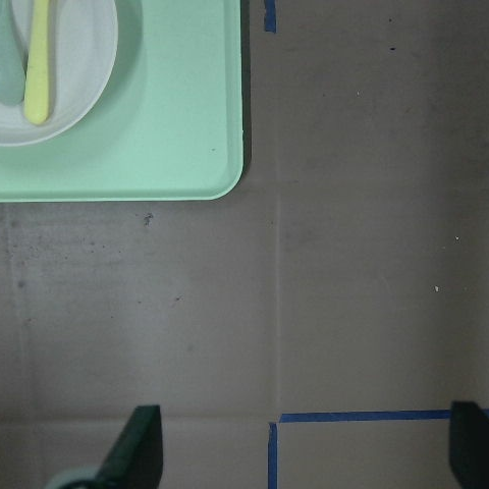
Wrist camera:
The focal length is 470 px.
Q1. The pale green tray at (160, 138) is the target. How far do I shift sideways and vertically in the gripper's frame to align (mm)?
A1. Shift 111 millimeters to the left and 126 millimeters up.

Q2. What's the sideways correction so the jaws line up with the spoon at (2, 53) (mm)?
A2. About 243 millimeters to the left.

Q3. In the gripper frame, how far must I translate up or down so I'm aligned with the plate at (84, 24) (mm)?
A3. In the gripper's own frame, the vertical correction needed to align with the plate at (84, 24) is 220 millimeters up.

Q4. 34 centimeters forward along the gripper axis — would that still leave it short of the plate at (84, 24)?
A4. Nope.

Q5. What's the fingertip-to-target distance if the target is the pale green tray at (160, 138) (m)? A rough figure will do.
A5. Something like 0.32 meters.

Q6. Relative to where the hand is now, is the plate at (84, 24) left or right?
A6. I'd say left.

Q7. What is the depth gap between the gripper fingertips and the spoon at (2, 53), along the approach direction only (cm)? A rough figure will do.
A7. Approximately 26 centimeters.

